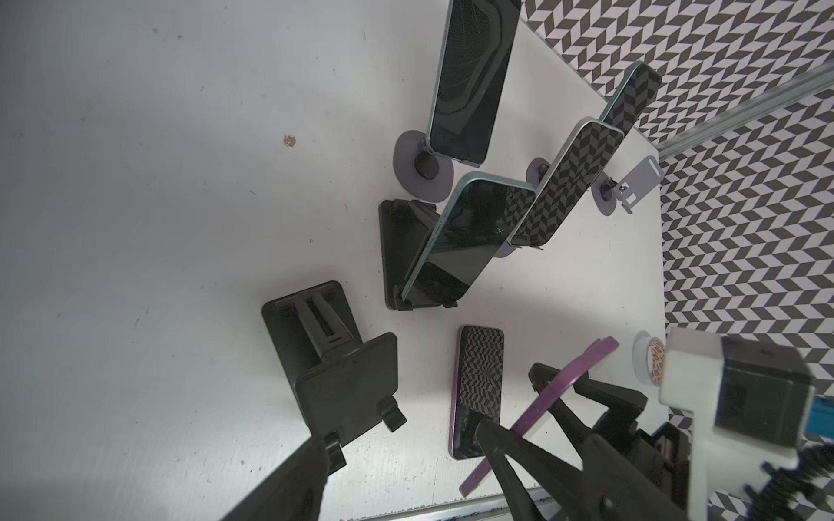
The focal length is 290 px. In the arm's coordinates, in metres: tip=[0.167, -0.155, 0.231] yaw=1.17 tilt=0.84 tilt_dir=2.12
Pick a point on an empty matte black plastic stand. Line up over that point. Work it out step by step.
Empty matte black plastic stand: pixel (333, 375)
Spot straight below the gripper: (344, 395)
Gap right in the image: about -0.010 m
Gap up in the image: about 0.014 m
Image right, in the arm's axes = (cos(yaw), sin(yaw)) = (cos(1.17), sin(1.17)) = (0.390, 0.921)
Image up, in the arm's axes = (-sin(yaw), cos(yaw)) = (-0.921, 0.390)
Move = gap right * image right + gap up * image up = -0.010 * (0.390, 0.921) + 0.014 * (-0.921, 0.390) = (-0.017, -0.004) m
Target = tip + move = (0.167, -0.155) + (-0.017, -0.004) = (0.150, -0.159) m
Length of the move = sqrt((-0.017)^2 + (-0.004)^2) = 0.017 m
Lined up already (within 0.02 m)? 0.017 < 0.02, so yes
